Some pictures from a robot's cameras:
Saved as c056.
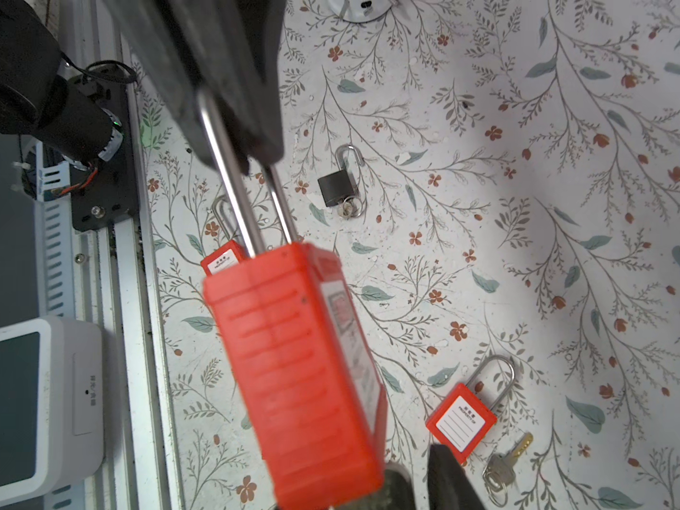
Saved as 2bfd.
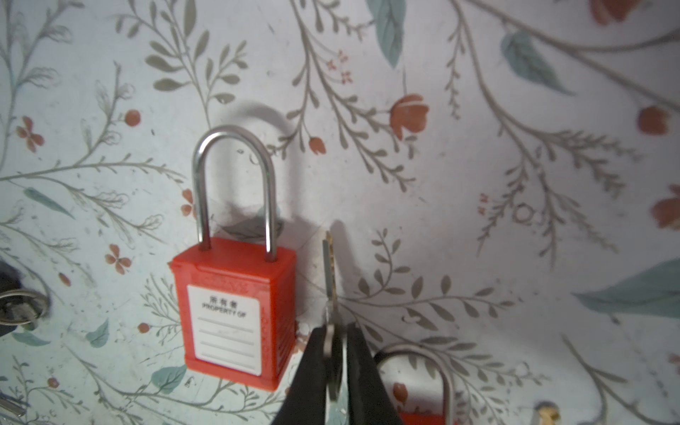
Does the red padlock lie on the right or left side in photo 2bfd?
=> left
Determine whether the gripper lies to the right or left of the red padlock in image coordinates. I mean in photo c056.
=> left
